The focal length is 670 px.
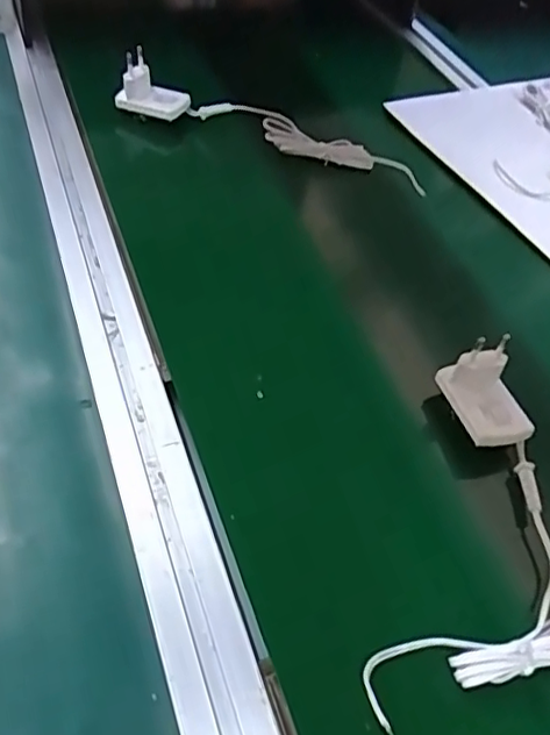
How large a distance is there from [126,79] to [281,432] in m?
0.411

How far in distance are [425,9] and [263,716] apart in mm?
813

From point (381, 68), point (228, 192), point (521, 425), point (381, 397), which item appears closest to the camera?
point (521, 425)

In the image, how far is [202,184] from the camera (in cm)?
68.7

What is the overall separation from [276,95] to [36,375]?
57.4 cm

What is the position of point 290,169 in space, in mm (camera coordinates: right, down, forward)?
(14, -187, 629)

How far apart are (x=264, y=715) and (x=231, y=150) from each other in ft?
1.621

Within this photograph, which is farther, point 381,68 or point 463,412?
point 381,68

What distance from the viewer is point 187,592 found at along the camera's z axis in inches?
12.96

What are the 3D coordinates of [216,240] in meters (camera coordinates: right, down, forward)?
(-0.064, -0.140, 0.735)

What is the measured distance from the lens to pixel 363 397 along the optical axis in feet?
2.532

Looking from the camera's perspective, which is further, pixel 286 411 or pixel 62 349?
pixel 286 411

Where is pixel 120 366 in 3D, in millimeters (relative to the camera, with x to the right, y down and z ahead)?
(-97, 0, 424)

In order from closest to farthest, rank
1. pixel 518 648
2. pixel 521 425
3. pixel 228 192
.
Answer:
pixel 518 648
pixel 521 425
pixel 228 192

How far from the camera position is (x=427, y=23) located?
32.97 inches

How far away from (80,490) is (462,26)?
31.44 inches

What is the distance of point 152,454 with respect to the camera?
0.380 meters

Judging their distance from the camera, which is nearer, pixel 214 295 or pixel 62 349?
pixel 62 349

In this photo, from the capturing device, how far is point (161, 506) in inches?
14.21

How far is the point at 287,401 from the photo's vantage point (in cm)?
77.4

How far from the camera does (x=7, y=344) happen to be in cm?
41.8

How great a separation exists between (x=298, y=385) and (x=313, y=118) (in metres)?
0.374

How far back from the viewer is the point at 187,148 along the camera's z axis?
2.117 feet
